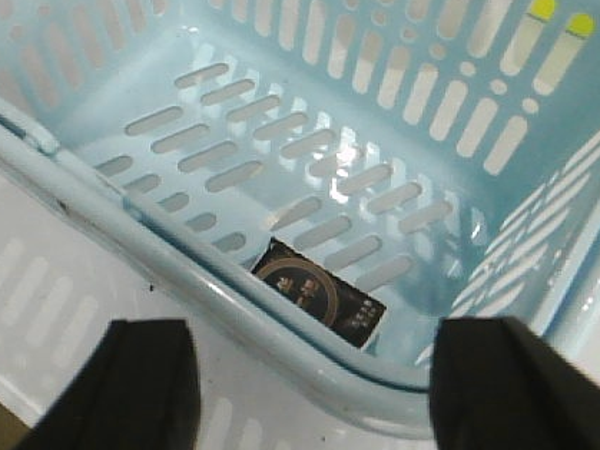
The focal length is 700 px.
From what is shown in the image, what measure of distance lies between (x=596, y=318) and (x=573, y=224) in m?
0.04

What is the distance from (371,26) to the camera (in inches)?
15.40

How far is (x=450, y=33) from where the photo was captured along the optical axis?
0.36 metres

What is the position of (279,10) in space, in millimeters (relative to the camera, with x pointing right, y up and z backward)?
(-12, 132, -429)

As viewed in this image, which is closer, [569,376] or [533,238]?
[569,376]

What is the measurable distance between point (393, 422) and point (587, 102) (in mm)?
201

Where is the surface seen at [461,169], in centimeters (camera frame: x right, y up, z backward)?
(9.9, 3.4, -43.2)

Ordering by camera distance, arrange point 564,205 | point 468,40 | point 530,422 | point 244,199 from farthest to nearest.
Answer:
point 244,199 → point 468,40 → point 564,205 → point 530,422

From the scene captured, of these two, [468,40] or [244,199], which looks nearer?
[468,40]

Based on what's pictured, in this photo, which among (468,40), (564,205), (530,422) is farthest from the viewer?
(468,40)

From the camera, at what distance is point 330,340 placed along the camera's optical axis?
20.8 cm

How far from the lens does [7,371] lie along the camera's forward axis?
0.38 metres

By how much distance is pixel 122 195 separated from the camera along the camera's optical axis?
22.6 centimetres

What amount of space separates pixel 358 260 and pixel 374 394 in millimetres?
215

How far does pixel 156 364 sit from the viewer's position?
10.1 centimetres

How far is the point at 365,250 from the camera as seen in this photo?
0.42m

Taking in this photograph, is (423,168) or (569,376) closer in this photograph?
(569,376)

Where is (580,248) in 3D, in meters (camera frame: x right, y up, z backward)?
(0.089, -0.007, -0.227)

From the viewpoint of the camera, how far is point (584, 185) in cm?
26.6

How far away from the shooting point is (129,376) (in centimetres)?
9.9

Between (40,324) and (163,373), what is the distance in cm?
32.3

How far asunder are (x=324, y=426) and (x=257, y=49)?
0.24 metres

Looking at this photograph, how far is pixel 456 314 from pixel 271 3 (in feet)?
0.71
